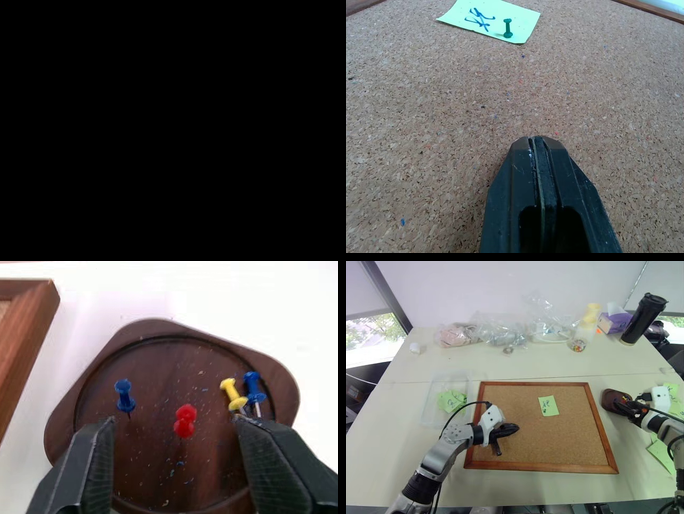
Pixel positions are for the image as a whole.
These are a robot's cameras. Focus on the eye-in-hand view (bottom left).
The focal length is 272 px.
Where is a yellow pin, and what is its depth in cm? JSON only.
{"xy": [233, 393], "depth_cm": 11.9}
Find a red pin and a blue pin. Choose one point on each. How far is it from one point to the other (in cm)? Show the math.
Red pin: at (184, 420), depth ≈ 10.7 cm
Blue pin: at (122, 395), depth ≈ 10.2 cm
Offset across the image ≈ 2.6 cm
Depth offset = 10.7 - 10.2 = 0.5 cm
Distance = sqrt(offset across the image^2 + depth offset^2) = sqrt(2.6^2 + 0.5^2) = 2.6 cm
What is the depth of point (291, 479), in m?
0.063
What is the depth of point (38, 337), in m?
0.153
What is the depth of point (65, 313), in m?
0.164
